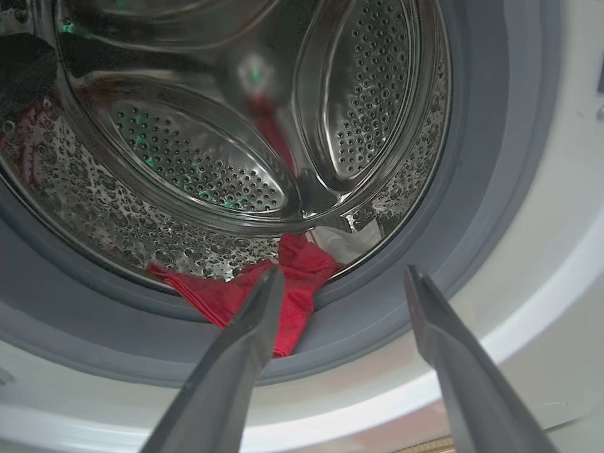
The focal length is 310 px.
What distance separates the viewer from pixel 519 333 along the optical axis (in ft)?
0.747

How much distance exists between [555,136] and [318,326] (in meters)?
0.210

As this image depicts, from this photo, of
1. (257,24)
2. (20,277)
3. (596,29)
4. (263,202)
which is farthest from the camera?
(263,202)

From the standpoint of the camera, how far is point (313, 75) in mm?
441

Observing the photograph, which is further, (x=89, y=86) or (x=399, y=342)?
(x=89, y=86)

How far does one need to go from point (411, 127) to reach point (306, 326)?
1.173 ft

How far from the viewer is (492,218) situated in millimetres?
172

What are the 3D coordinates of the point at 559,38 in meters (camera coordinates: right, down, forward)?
(0.116, -0.086, 0.125)

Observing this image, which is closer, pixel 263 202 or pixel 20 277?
pixel 20 277

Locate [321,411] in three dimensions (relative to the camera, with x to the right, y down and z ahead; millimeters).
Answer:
(19, 177, 281)

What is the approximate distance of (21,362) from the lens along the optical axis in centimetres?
21.8

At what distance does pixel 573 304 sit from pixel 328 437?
0.246m

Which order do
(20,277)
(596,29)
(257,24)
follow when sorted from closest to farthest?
(596,29)
(20,277)
(257,24)

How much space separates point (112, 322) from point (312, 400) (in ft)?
0.574

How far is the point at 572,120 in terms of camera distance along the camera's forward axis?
0.146 metres

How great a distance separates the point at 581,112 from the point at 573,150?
0.021 metres

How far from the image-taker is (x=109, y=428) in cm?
25.8

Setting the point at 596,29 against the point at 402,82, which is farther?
the point at 402,82

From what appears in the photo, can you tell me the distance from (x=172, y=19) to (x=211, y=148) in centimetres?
17.0

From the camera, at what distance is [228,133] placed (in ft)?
1.585

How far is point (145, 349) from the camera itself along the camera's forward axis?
9.16 inches

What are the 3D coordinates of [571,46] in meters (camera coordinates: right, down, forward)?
(0.124, -0.084, 0.126)

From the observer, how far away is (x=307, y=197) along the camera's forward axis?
0.540 metres
